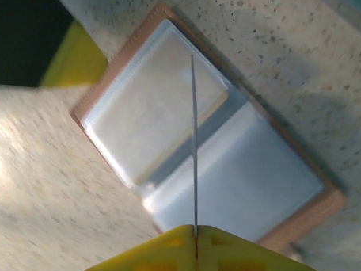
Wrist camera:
point (323, 186) camera range (centimeters) = 16
point (305, 228) depth value (centimeters) = 17
distance from camera to point (122, 190) (centimeters) = 22
point (263, 235) camera depth (centimeters) = 18
